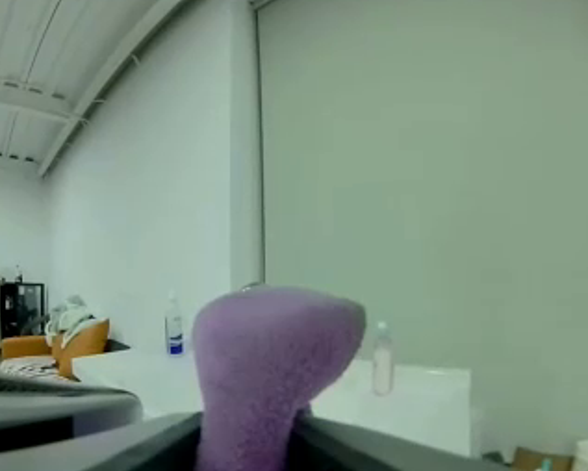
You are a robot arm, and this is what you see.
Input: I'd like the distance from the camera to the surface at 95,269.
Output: 67.3 inches
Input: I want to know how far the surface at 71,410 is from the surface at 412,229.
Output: 36.3 inches
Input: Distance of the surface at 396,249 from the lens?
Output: 34.8 inches
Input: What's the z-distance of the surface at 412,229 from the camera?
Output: 34.1 inches
